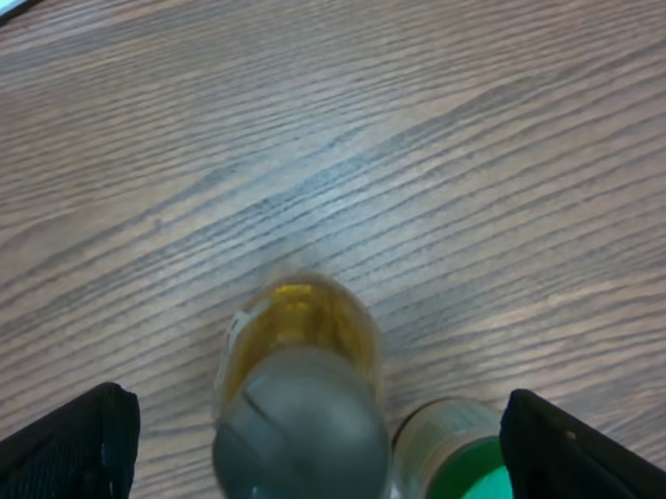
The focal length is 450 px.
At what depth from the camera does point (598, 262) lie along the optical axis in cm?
25.1

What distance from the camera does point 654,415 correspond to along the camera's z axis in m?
0.248

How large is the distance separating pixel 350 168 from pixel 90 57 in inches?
6.01

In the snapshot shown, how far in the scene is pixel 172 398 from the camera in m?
0.229

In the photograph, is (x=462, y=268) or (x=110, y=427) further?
(x=462, y=268)

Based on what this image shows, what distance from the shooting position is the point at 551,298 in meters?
0.247

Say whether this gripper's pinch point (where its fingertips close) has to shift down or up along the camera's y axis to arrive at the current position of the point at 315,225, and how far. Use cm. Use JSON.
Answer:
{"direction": "up", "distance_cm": 4.7}

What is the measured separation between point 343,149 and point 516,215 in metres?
0.101

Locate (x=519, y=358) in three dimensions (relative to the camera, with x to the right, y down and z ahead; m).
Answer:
(0.100, 0.058, 0.244)

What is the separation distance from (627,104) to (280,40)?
0.648 ft

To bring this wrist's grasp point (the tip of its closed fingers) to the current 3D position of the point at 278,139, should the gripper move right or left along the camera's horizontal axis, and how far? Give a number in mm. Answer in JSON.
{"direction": "left", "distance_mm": 25}

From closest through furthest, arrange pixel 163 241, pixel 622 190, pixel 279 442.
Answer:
pixel 279 442 < pixel 163 241 < pixel 622 190

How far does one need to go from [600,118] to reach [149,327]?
10.68 inches

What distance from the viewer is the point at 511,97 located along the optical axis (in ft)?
0.830

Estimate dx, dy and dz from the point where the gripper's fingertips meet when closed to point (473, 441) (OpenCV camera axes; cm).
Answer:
(6.0, 4.2, 8.3)

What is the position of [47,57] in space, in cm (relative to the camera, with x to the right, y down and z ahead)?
(-15.4, -10.4, 23.6)

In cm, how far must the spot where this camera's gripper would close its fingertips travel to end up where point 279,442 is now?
1.4

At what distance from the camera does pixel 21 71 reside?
234 mm

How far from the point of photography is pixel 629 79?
259 mm

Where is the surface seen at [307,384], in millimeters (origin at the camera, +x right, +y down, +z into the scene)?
(-5, 26, 86)

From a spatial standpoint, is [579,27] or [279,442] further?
[579,27]

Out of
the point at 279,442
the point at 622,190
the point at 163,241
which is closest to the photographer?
the point at 279,442

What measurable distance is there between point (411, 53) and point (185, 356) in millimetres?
205

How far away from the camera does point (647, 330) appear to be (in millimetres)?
250

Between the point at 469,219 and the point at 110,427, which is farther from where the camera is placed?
the point at 469,219

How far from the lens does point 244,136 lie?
241 mm

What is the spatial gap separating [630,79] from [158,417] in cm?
31.8
